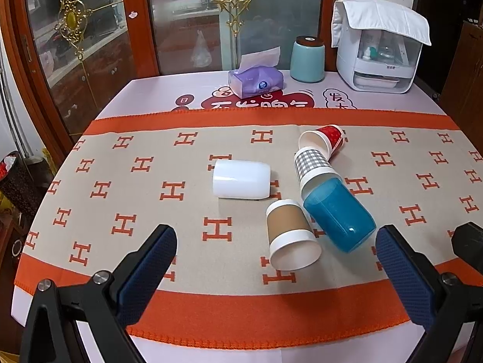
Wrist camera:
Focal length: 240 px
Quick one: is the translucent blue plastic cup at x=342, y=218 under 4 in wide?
Yes.
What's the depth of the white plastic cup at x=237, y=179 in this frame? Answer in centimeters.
About 37.2 cm.
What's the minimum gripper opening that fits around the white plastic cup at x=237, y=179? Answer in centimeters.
About 6.2 cm.
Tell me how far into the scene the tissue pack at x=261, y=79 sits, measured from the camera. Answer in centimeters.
About 63.9 cm.
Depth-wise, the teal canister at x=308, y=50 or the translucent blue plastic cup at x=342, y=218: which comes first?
The translucent blue plastic cup.
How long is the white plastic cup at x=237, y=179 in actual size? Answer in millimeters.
About 91 mm.
